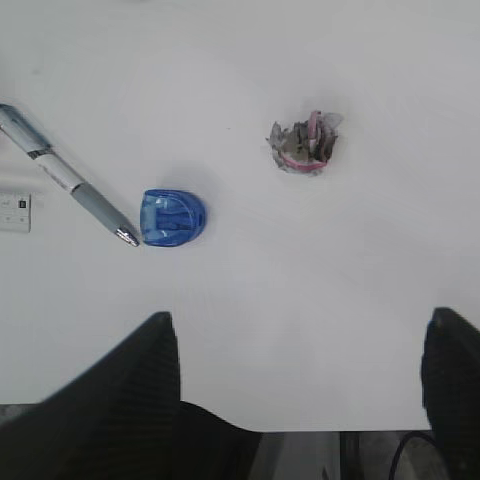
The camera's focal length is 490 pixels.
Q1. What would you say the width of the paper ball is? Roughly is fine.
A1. Approx. 4 cm.

